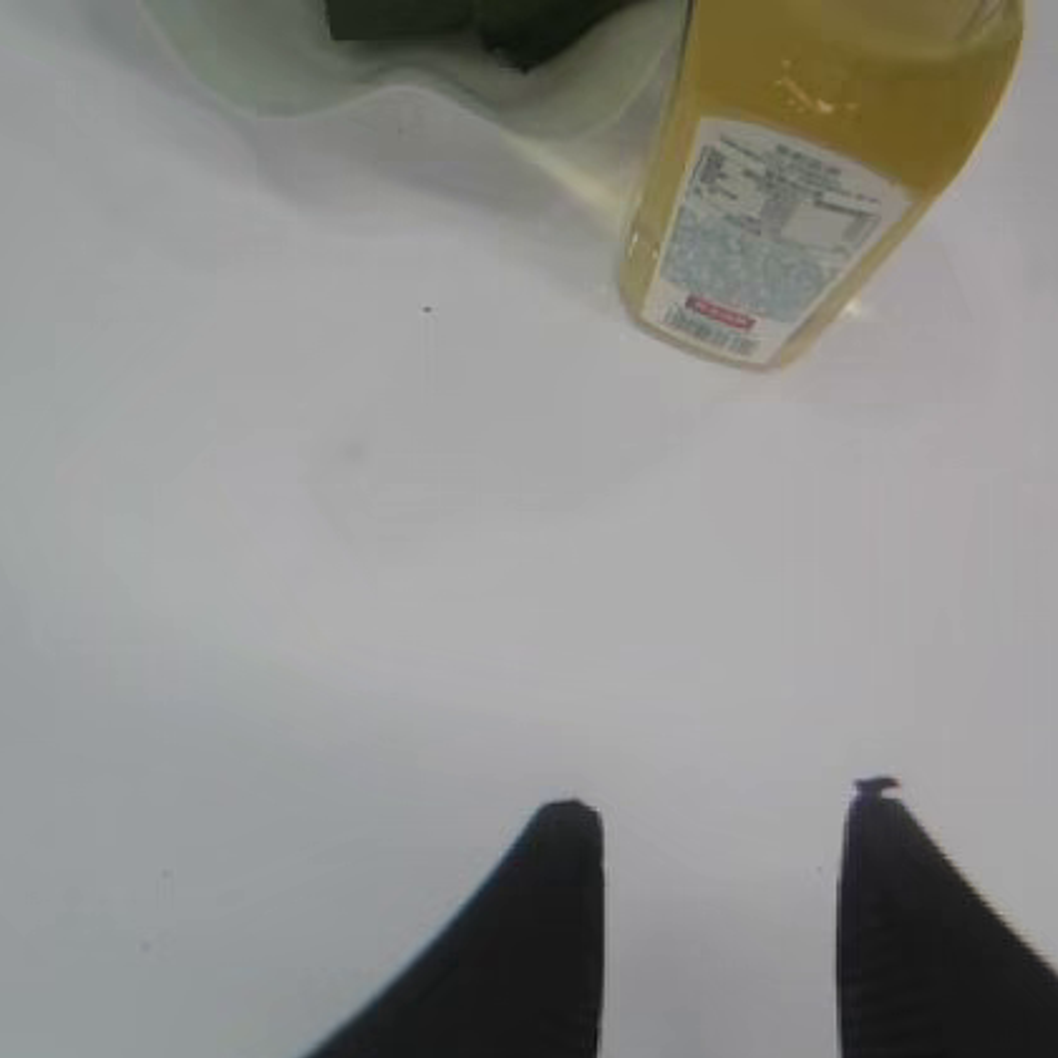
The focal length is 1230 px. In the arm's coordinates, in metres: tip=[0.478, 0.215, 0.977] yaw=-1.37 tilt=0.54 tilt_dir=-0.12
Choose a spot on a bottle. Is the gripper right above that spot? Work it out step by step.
Bottle: at (827, 119)
Going straight down, the gripper lands at: (564, 792)
Error right in the picture ≈ 0.034 m
Error up in the picture ≈ 0.124 m
Picture right, in the arm's axes = (cos(yaw), sin(yaw)) = (cos(-1.37), sin(-1.37)) = (0.199, -0.980)
Picture up, in the arm's axes = (-sin(yaw), cos(yaw)) = (0.980, 0.199)
Move = error right × picture right + error up × picture up = 0.034 × (0.199, -0.980) + 0.124 × (0.980, 0.199) = (0.128, -0.009) m
New position = tip + move = (0.478, 0.215) + (0.128, -0.009) = (0.606, 0.206) m
Distance to move = √(0.128² + (-0.009)²) = 0.128 m
Lined up (within 0.02 m)? 0.128 ≥ 0.02, so no
